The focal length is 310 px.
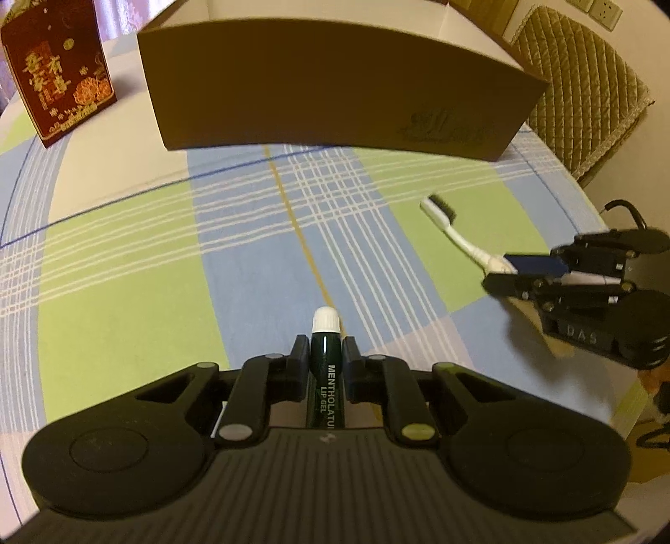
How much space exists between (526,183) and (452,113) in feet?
0.437

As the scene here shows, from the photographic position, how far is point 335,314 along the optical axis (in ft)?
0.536

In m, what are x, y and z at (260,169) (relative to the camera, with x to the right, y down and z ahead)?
(-0.056, -0.081, 0.244)

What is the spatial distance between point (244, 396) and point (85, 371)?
16.1 cm

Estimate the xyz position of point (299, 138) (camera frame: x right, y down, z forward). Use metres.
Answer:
(-0.025, -0.113, 0.256)

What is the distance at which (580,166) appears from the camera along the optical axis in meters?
0.568

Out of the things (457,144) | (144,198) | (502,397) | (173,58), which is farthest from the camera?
(457,144)

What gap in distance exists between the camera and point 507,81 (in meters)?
0.200

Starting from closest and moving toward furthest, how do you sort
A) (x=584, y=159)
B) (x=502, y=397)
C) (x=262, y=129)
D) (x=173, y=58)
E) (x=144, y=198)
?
(x=502, y=397) → (x=173, y=58) → (x=144, y=198) → (x=262, y=129) → (x=584, y=159)

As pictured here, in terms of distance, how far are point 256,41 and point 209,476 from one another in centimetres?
22.7

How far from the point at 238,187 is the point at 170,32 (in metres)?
0.135

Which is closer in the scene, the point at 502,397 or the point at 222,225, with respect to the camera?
the point at 502,397

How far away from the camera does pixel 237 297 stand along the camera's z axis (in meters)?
0.192

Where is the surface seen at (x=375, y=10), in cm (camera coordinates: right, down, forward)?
(6.6, -36.0, 32.2)

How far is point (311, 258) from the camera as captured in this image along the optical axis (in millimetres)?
212

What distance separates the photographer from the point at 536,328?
0.209m

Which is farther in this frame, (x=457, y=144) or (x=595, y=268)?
(x=457, y=144)

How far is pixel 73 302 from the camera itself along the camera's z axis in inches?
6.66

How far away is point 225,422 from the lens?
0.204 feet

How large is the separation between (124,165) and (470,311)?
0.316 metres

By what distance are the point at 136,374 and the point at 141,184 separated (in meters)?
0.155

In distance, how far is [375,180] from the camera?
25.5 centimetres

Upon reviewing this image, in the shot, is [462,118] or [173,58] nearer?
[173,58]
